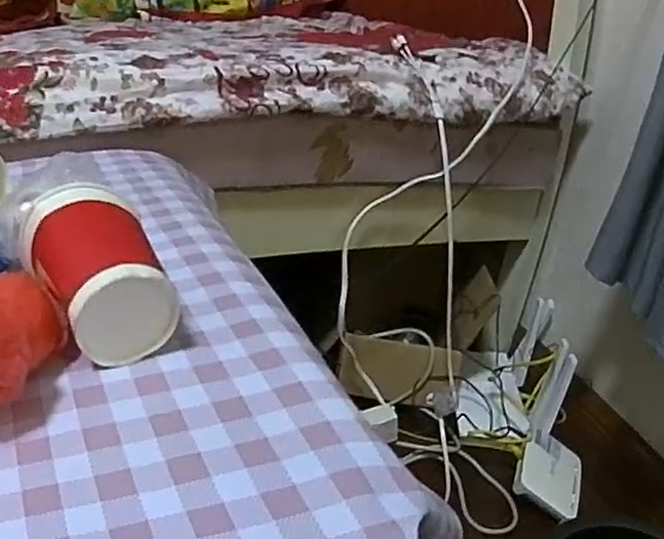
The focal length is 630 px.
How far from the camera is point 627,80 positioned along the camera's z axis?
0.896 meters

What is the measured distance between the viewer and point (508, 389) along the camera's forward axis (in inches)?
41.39

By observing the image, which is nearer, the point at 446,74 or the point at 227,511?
the point at 227,511

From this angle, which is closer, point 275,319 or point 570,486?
point 275,319

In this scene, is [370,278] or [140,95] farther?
[370,278]

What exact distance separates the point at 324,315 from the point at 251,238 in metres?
0.326

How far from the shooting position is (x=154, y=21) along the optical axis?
1273 millimetres

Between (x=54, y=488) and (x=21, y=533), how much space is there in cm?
2.5

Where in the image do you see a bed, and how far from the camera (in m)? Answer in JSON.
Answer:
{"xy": [14, 108], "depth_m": 0.580}

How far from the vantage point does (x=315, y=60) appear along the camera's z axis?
773 millimetres

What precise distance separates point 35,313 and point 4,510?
0.312 feet

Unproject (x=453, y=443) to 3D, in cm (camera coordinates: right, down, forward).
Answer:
(19.3, 25.7, 93.2)

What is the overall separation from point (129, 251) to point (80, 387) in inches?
2.67

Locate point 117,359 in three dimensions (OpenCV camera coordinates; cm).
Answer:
(-10.1, 4.2, 28.3)

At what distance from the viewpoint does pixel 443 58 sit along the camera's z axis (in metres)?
0.880

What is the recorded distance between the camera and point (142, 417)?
25.4cm

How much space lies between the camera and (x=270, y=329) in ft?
1.079

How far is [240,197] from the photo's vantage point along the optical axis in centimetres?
75.5
